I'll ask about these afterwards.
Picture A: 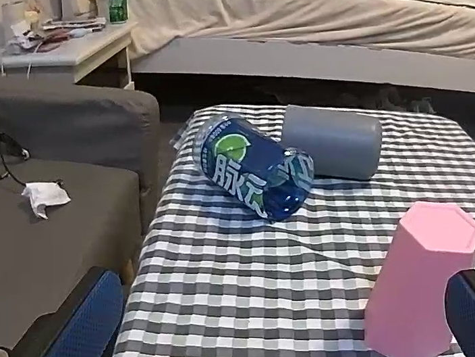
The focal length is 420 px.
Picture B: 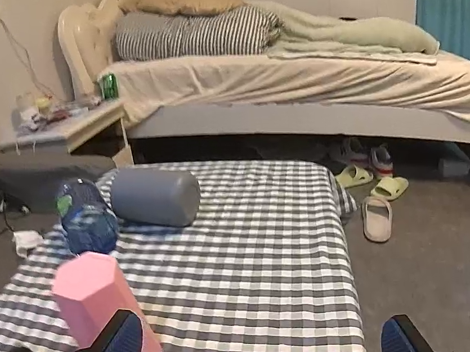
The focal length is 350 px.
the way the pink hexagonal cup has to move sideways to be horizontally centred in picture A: left.
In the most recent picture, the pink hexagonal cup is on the left.
